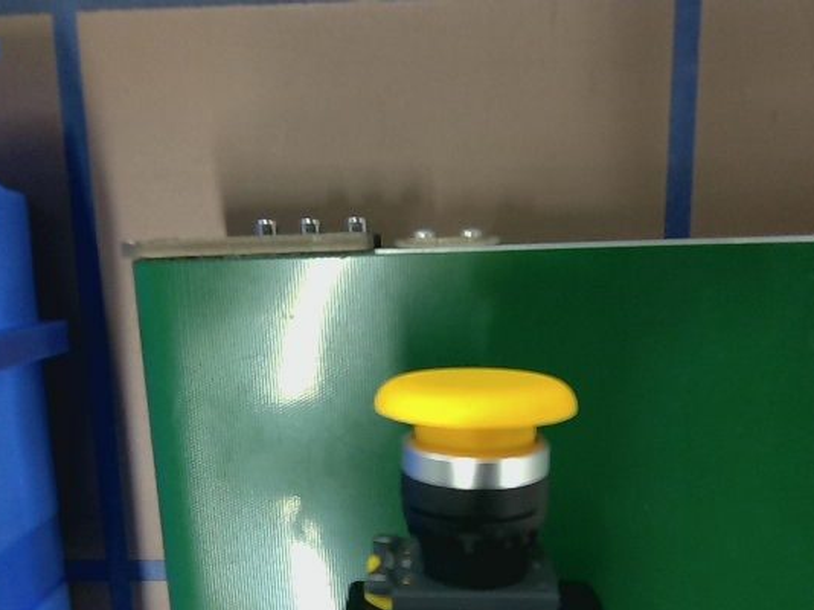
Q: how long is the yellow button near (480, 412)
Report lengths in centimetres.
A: 4.0 centimetres.
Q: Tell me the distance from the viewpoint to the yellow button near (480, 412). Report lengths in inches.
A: 5.3 inches.
